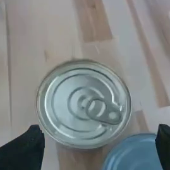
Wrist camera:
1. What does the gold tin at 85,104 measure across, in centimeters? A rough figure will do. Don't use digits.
Eight centimetres
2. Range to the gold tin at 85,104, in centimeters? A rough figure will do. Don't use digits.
Eighteen centimetres
